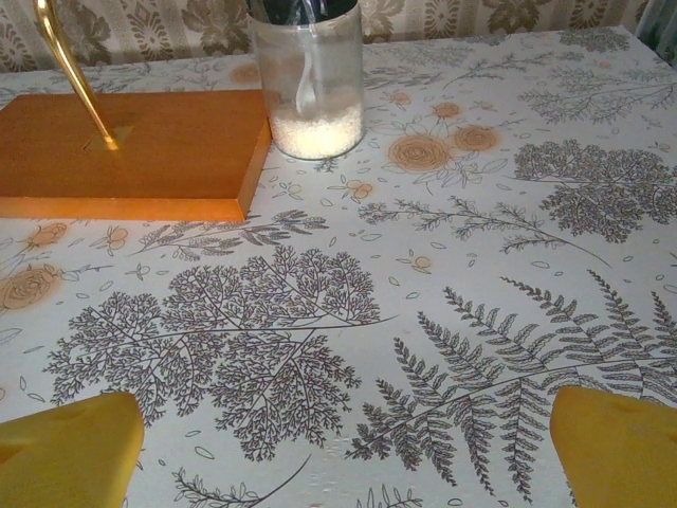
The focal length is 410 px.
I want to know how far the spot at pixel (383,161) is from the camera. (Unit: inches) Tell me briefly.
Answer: Depth: 10.7 in.
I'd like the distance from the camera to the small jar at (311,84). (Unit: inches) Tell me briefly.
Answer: Roughly 9.5 in from the viewpoint.
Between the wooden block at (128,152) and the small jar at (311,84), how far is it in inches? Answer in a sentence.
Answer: I get 5.1 in.
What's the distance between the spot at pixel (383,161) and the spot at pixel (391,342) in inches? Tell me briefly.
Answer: Around 5.2 in.
